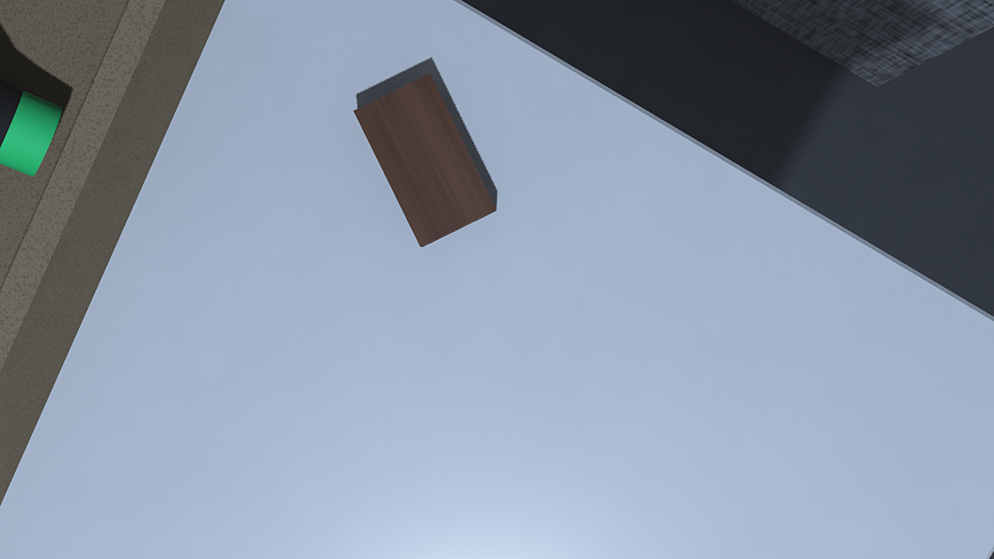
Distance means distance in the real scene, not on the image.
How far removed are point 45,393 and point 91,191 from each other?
10.2cm

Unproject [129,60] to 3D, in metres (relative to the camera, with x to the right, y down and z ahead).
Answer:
(-0.131, -0.078, 0.502)

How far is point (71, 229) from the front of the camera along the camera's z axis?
0.511 m

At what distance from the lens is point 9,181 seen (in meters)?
0.574

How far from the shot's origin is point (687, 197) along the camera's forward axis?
1.892 ft

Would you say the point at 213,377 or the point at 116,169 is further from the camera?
the point at 213,377

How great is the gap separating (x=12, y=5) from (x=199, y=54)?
0.079m

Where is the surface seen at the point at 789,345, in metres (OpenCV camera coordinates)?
(0.120, 0.027, 0.577)

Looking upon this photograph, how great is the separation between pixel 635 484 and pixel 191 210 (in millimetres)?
214

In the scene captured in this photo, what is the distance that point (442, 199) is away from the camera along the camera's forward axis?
0.559 m

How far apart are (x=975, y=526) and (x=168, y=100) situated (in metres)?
0.371

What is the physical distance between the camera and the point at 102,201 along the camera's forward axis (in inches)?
20.98

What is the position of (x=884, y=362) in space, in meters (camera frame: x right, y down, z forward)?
(0.159, 0.034, 0.577)

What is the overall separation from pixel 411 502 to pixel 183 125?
0.181m

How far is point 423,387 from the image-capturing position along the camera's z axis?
1.892 ft

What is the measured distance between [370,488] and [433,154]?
13.9 centimetres

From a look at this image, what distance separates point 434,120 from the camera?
1.836 feet

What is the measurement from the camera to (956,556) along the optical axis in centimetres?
57.6

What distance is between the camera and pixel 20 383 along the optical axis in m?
0.531
